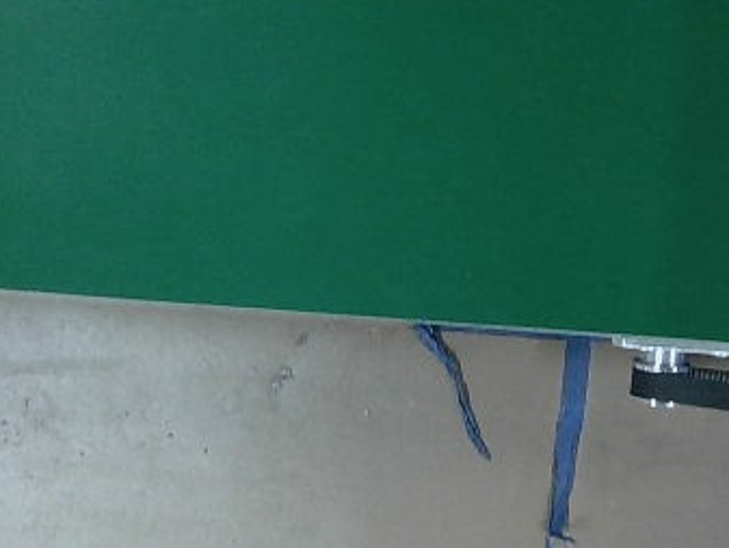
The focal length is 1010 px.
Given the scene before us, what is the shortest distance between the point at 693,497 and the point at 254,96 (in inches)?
9.21

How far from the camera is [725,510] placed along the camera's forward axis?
39.8 centimetres

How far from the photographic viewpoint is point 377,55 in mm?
327

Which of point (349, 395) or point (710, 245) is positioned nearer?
point (710, 245)

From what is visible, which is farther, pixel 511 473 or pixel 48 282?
pixel 511 473

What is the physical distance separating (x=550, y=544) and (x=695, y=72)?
7.75 inches

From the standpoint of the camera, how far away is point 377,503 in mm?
409

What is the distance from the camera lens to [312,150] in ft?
1.084

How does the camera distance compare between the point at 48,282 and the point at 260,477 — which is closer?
the point at 48,282

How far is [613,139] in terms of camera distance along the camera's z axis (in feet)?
1.057

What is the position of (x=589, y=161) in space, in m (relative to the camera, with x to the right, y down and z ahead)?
(0.073, -0.036, 0.323)

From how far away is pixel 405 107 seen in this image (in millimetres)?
327

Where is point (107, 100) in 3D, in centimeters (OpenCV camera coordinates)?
(-8.4, -5.6, 33.5)

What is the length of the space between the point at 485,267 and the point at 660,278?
2.23 inches

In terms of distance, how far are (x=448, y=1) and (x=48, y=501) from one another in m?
0.259

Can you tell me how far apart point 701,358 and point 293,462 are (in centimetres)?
16.7

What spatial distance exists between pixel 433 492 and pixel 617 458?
0.076 metres

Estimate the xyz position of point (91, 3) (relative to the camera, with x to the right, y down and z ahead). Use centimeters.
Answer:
(-8.8, -8.7, 33.3)

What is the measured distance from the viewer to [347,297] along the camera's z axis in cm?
33.0

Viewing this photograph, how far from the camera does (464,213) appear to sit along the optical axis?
32.7 cm

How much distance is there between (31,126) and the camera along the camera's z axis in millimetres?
337
